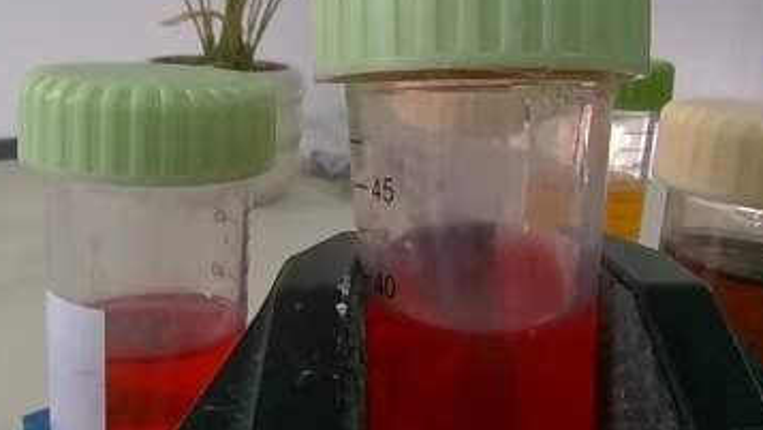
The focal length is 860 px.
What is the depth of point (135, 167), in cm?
10.8
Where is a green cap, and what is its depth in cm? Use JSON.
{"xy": [101, 123], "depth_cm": 10.6}
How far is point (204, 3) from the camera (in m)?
0.496
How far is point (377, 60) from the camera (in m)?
0.079
